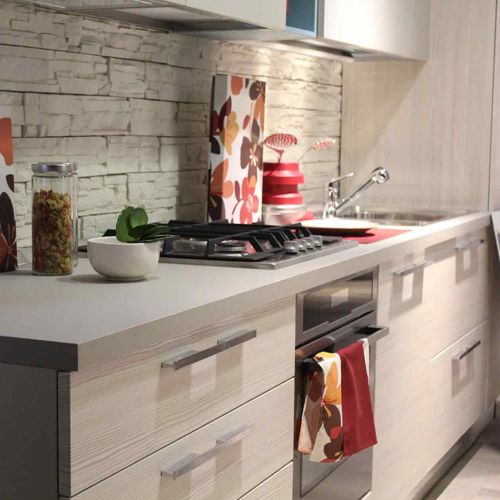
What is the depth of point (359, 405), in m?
2.172
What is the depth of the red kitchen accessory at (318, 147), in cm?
340.8
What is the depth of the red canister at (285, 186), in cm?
324.4
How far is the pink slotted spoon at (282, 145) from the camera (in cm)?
321.7
